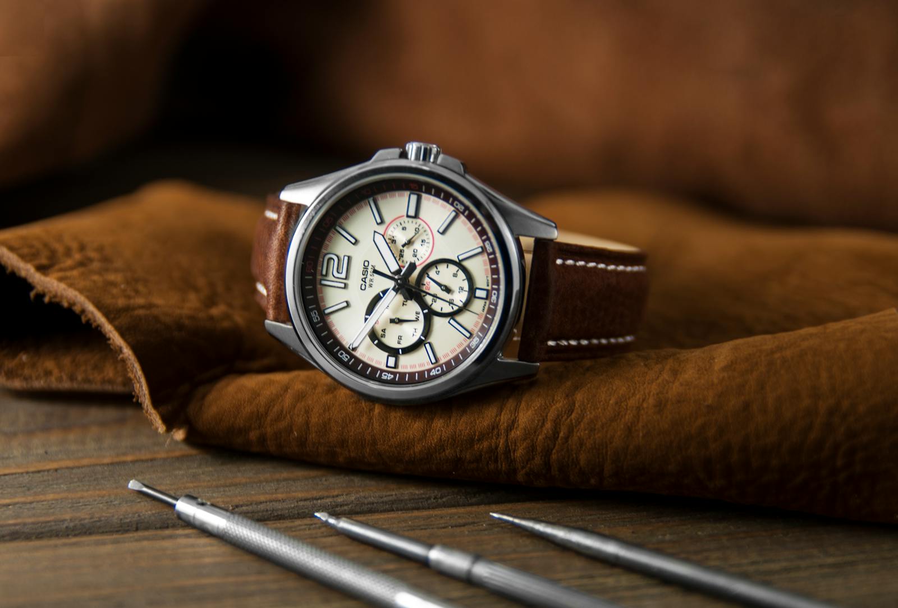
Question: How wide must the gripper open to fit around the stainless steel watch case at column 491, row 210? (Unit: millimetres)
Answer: About 44 millimetres across.

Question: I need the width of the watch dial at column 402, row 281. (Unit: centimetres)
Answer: Approximately 3.6 centimetres.

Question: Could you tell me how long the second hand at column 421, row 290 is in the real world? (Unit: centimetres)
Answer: About 2.0 centimetres, I think.

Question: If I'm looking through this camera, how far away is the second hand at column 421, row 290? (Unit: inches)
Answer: About 8.3 inches from the camera.

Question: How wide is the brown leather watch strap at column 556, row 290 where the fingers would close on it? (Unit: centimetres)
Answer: Roughly 2.2 centimetres.

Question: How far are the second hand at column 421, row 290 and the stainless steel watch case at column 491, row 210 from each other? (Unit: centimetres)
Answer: That's roughly 1.9 centimetres.

